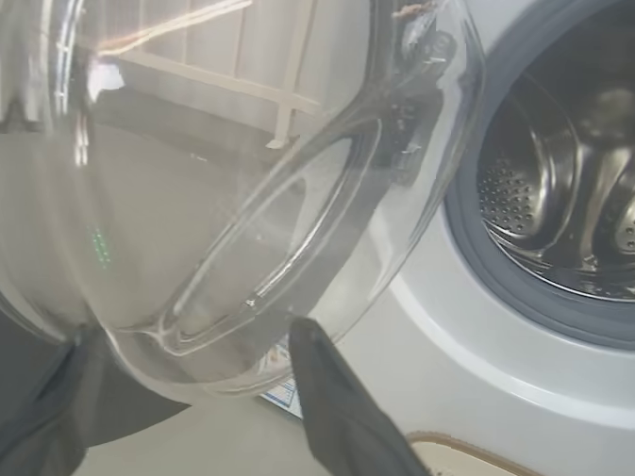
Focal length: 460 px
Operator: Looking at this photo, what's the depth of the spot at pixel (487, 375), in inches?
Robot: 20.8
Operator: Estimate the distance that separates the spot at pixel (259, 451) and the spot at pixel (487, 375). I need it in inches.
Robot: 11.6
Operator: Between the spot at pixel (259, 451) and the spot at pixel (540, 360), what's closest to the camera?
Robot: spot at pixel (540, 360)
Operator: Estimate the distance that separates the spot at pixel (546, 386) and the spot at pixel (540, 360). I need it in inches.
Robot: 1.2
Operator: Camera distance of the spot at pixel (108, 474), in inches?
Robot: 20.1
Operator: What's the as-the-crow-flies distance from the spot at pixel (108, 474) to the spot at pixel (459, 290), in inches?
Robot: 17.7
